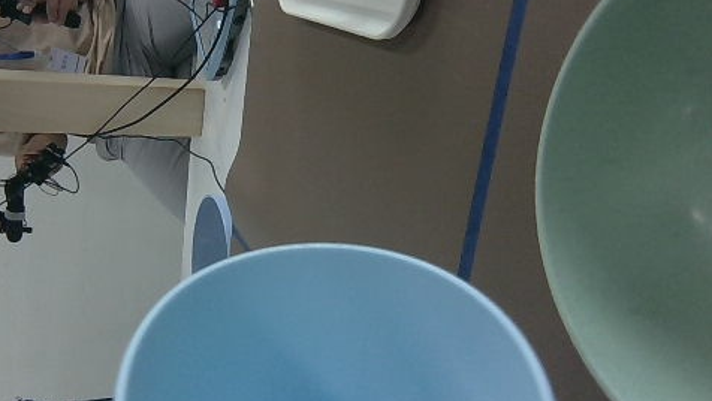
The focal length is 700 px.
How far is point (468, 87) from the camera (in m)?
0.34
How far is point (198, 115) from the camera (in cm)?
130.0
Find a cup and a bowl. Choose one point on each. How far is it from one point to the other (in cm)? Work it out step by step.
Cup: at (334, 392), depth: about 20.2 cm
Bowl: at (663, 259), depth: about 20.8 cm
Offset across the image: about 10.6 cm
Depth offset = 20.8 - 20.2 = 0.6 cm
Straight-line distance = sqrt(offset across the image^2 + depth offset^2) = sqrt(10.6^2 + 0.6^2) = 10.6 cm
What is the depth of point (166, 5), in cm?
148.6
